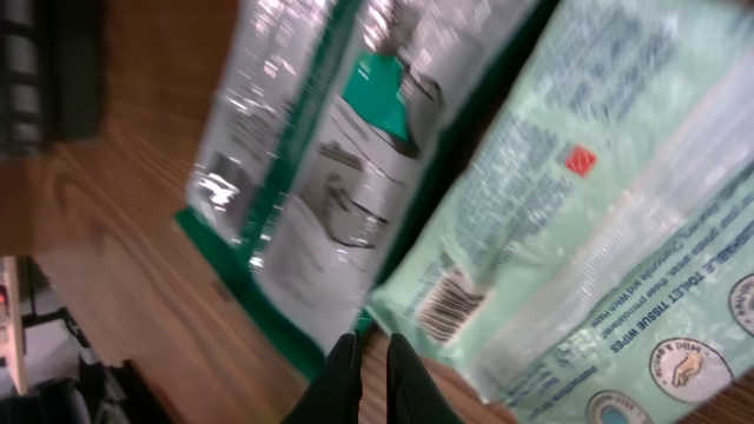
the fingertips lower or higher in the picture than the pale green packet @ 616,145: Lower.
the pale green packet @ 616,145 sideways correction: 5.8 centimetres right.
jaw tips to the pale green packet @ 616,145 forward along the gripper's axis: 1.6 centimetres.
